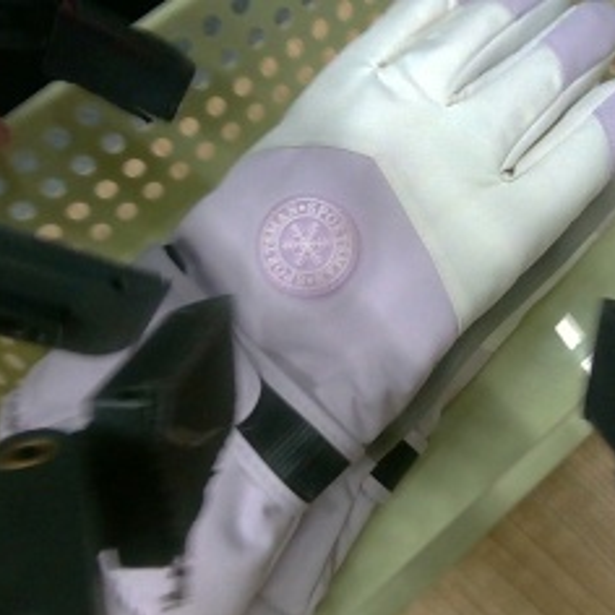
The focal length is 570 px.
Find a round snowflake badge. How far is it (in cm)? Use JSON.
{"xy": [308, 233], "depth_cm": 16.5}
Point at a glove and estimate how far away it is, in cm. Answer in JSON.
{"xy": [444, 149], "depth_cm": 16.7}
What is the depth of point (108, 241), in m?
0.24
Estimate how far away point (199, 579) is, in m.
0.15
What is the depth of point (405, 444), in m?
0.19
